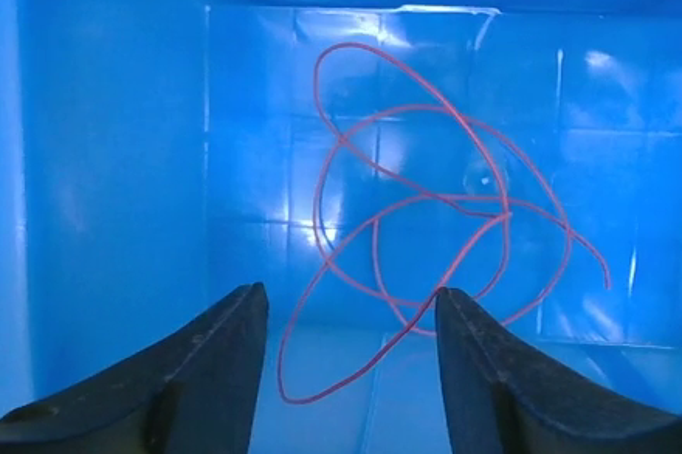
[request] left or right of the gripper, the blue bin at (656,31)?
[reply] Right.
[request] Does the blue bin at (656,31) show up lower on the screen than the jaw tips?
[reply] No.
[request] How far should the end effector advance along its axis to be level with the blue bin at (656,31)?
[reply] 4.4 inches.
